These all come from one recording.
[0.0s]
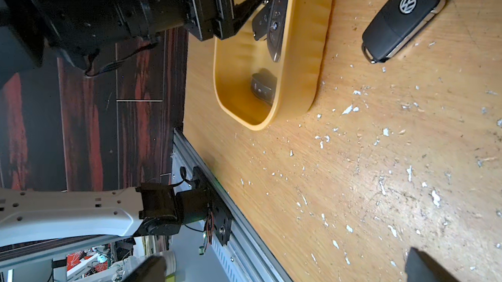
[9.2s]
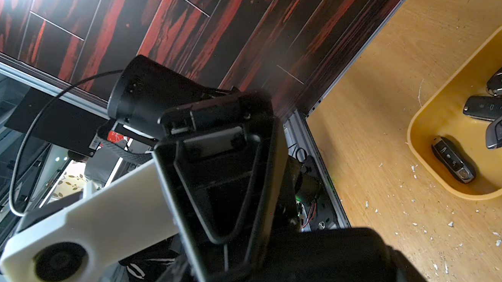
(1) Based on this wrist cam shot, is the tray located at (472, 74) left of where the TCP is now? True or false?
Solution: false
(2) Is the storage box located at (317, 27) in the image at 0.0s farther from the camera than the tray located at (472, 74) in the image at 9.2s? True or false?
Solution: false
